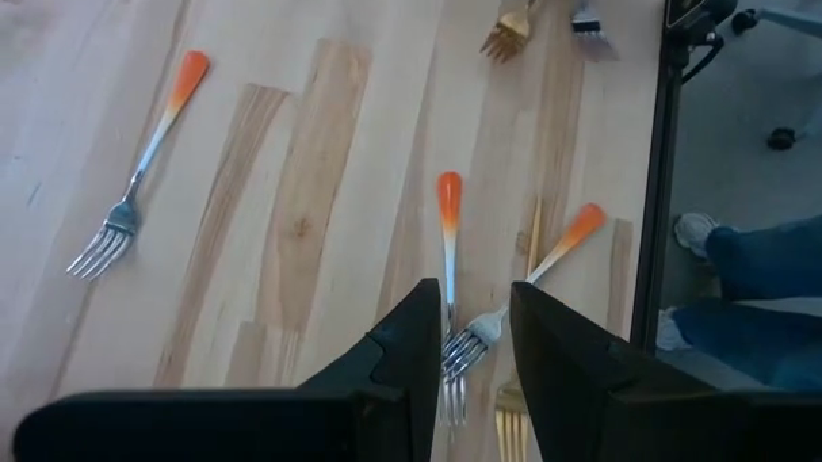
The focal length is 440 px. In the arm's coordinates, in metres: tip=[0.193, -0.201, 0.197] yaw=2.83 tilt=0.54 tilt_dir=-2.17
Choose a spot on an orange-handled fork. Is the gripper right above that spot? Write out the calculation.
Orange-handled fork: pixel (110, 244)
Going straight down, the gripper lands at: (403, 297)
Gap right in the picture ≈ -0.198 m
Gap up in the picture ≈ 0.036 m
Picture right, in the arm's axes = (cos(yaw), sin(yaw)) = (cos(2.83), sin(2.83)) = (-0.952, 0.307)
Picture up, in the arm's axes = (-sin(yaw), cos(yaw)) = (-0.307, -0.952)
Move = gap right × picture right + gap up × picture up = -0.198 × (-0.952, 0.307) + 0.036 × (-0.307, -0.952) = (0.177, -0.095) m
Goal = tip + move = (0.193, -0.201) + (0.177, -0.095) = (0.370, -0.296) m
Length of the move = √(0.177² + (-0.095)²) = 0.201 m
Lined up (within 0.02 m)? 0.201 ≥ 0.02, so no
